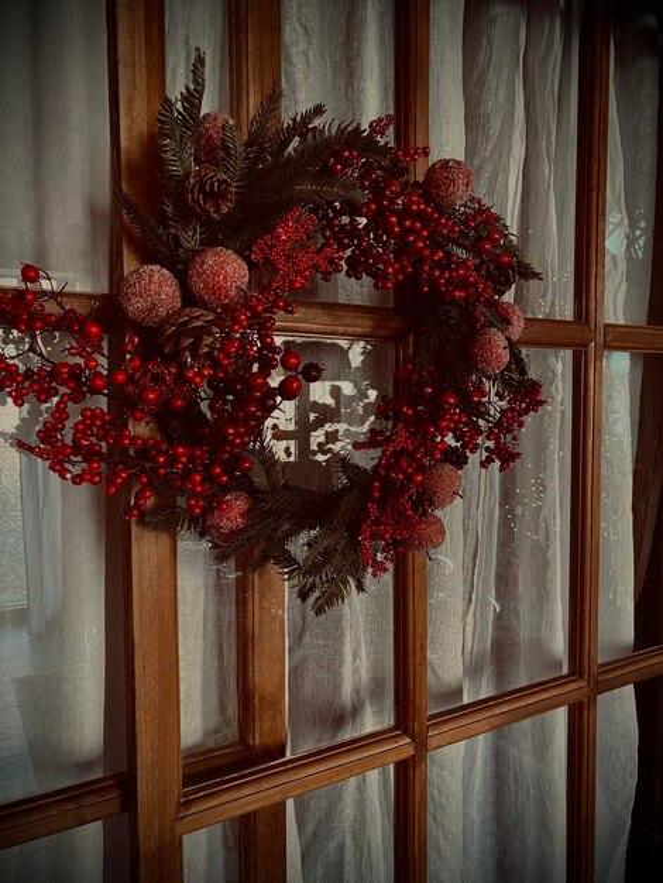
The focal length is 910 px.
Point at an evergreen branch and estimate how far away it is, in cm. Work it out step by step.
Position in the image: (192, 99)
Edge pixels: (192, 157), (198, 47)
Span in the image = √((198 - 192)² + (157 - 47)²) = 110 px
Actual span ≈ 10.4 cm
Distance from the camera = focal length × actual span / span in the image = 910 × 10.4 / 110 = 86.0 cm
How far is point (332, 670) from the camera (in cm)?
108.3
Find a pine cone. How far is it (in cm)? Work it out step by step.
Position in the image: (191, 335)
Edge pixels: (160, 337), (219, 332)
Span in the image = √((219 - 160)² + (337 - 332)²) = 59 px
Actual span ≈ 5.5 cm
Distance from the camera = focal length × actual span / span in the image = 910 × 5.5 / 59 = 84.8 cm
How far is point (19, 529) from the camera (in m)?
0.911
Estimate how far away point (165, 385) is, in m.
0.849
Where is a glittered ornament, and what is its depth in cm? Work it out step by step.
Position in the image: (217, 278)
Edge pixels: (205, 250), (232, 305)
Span in the image = √((232 - 205)² + (305 - 250)²) = 61 px
Actual span ≈ 5.6 cm
Distance from the camera = focal length × actual span / span in the image = 910 × 5.6 / 61 = 83.5 cm
